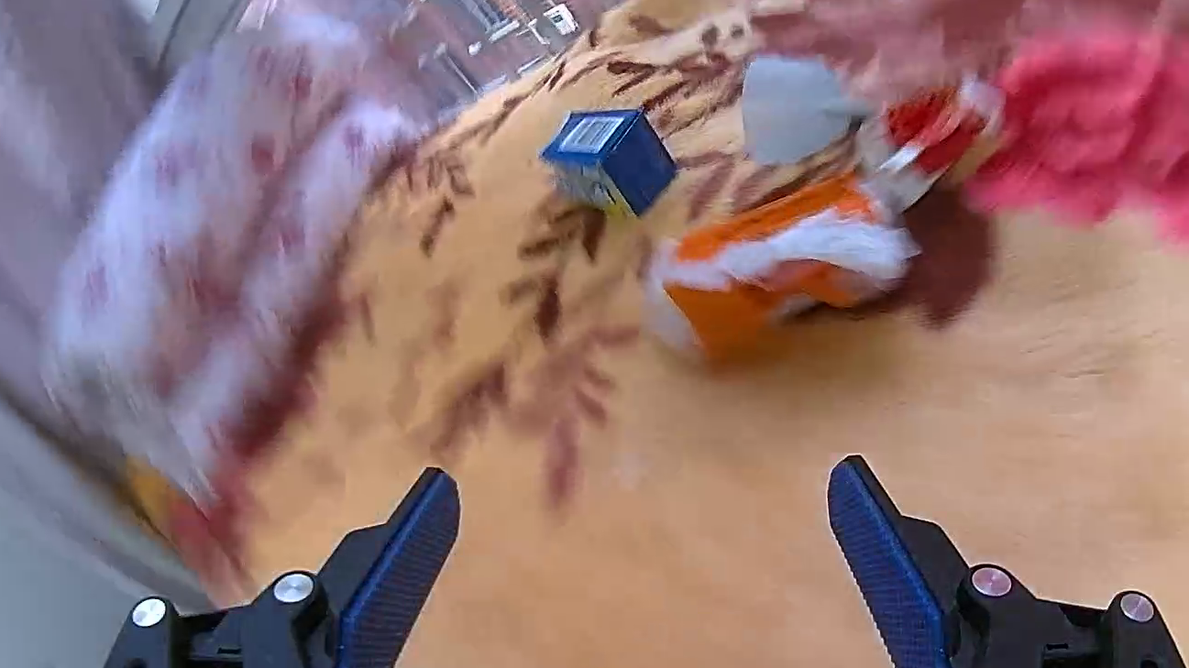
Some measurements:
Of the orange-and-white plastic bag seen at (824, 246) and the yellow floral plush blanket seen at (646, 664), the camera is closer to the yellow floral plush blanket.
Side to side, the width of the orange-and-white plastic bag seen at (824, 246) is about 5.2 cm.
